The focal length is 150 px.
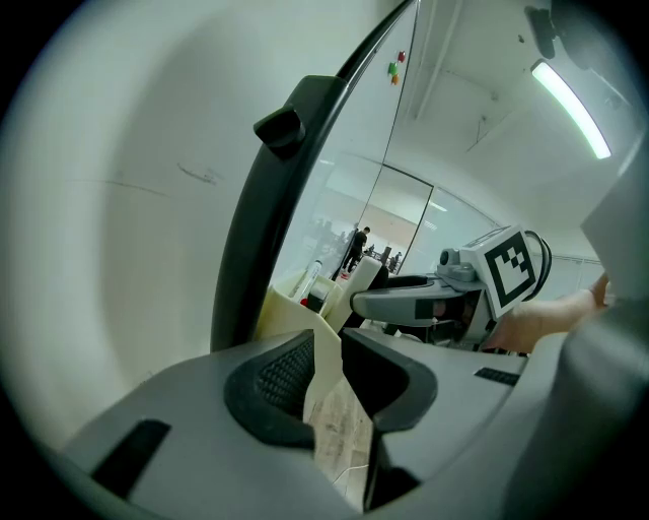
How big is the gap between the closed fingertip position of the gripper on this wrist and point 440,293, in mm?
100

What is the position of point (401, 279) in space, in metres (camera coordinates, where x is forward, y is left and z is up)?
(0.199, -0.105, -0.031)

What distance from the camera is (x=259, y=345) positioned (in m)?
0.071

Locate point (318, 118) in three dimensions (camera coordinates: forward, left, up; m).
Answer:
(0.074, 0.004, 0.084)

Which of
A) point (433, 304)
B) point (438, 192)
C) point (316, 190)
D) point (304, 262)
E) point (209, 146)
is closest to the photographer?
point (433, 304)

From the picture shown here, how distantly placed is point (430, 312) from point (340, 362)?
9.3 centimetres

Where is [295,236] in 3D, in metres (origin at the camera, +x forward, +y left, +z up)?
(0.148, 0.029, 0.021)

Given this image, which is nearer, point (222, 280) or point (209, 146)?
point (222, 280)

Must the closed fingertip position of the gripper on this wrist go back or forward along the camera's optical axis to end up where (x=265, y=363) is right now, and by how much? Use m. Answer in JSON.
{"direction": "back", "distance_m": 0.054}

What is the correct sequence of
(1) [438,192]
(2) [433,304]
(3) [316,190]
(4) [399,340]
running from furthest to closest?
(1) [438,192], (3) [316,190], (2) [433,304], (4) [399,340]

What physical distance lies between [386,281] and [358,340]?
9.9 cm

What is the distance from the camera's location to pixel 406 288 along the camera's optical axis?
143 mm

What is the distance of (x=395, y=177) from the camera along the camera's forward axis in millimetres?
2101

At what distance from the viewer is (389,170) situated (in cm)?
204.0

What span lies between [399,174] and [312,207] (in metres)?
2.492

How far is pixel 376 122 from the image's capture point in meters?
0.254

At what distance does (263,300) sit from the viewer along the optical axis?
103mm

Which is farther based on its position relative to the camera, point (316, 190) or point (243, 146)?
point (243, 146)

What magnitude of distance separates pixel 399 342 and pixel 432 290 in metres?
0.085

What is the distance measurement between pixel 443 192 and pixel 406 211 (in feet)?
2.693

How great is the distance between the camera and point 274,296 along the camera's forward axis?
0.132 meters

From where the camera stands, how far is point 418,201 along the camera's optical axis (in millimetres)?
2273

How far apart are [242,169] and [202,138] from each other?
160 mm

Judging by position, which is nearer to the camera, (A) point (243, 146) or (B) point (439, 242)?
(A) point (243, 146)

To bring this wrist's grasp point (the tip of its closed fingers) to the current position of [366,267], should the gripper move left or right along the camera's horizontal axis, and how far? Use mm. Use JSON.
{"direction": "right", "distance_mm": 35}

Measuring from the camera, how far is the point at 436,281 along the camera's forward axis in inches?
5.86

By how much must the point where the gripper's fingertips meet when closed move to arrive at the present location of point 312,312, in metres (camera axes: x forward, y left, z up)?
(0.015, 0.018, 0.007)
